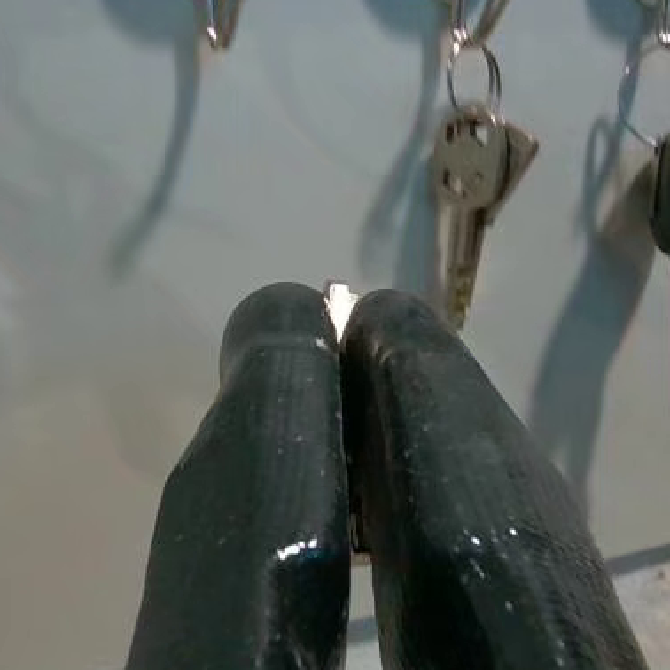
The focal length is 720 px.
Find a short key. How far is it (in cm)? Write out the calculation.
Pixel: (468, 158)
Edge pixels: (470, 103), (470, 302)
Apparent span = 302 - 103 = 199 px
Physical span: about 4.9 cm
Depth = focal length * physical span / apparent span = 720 * 4.9 / 199 = 17.7 cm
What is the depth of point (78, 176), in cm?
15.4
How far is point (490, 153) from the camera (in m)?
0.166
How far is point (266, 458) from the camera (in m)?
0.064
